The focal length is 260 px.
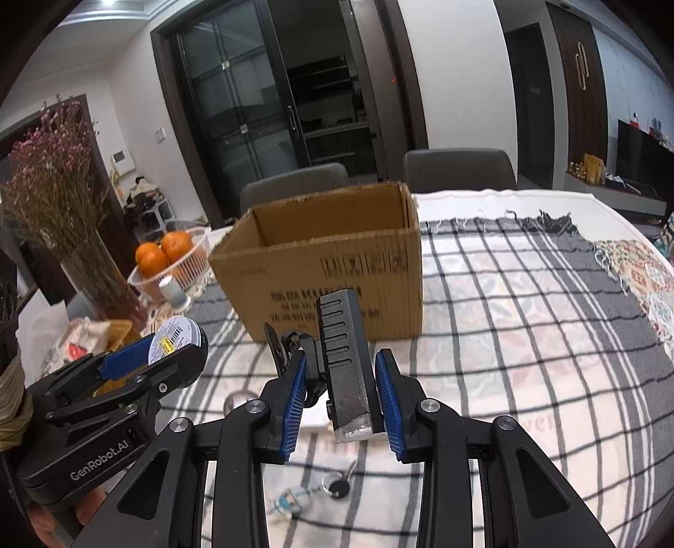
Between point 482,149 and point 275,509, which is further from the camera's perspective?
point 482,149

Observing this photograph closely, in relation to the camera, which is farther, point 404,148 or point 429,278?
point 404,148

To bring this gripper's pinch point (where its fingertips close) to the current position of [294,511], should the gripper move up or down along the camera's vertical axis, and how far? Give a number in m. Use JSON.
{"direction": "down", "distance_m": 0.169}

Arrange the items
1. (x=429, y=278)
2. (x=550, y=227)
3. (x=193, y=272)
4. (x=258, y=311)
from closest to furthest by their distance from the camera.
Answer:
(x=258, y=311) < (x=429, y=278) < (x=550, y=227) < (x=193, y=272)

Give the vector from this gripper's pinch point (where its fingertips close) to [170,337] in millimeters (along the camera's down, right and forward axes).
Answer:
(-6, -112, 13)

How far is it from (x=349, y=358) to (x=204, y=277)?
54.8 centimetres

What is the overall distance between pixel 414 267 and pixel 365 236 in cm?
5.5

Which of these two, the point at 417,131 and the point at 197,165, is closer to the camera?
the point at 417,131

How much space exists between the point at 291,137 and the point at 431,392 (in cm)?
159.4

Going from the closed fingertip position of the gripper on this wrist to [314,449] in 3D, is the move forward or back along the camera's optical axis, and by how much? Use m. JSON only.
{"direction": "forward", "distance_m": 0.099}

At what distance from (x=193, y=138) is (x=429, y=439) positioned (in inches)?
79.70

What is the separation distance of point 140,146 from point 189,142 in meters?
0.488

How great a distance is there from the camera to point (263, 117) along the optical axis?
4.290 ft

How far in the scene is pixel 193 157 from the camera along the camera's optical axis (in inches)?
55.77

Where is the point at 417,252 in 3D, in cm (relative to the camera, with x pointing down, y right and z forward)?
(-3.4, 6.9, 22.5)

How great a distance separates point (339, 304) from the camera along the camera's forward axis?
121mm

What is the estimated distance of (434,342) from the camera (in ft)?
0.973

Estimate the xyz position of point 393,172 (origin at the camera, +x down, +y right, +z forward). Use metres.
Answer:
(-0.798, 0.353, 1.603)

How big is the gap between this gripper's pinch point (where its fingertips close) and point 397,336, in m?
0.190

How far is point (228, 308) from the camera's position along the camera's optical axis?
440 mm

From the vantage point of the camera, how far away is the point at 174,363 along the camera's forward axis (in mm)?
118

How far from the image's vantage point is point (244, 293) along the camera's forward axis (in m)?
0.287

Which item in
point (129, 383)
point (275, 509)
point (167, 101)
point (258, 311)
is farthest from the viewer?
point (167, 101)

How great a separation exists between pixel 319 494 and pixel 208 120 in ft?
6.416

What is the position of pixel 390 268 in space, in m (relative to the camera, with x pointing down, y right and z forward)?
(-0.020, 0.046, 0.239)

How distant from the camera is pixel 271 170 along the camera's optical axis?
5.122 feet

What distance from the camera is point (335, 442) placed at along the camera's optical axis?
230 millimetres
